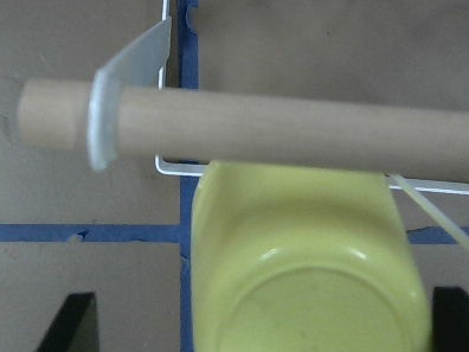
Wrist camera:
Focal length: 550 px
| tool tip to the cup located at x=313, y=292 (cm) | 4 |
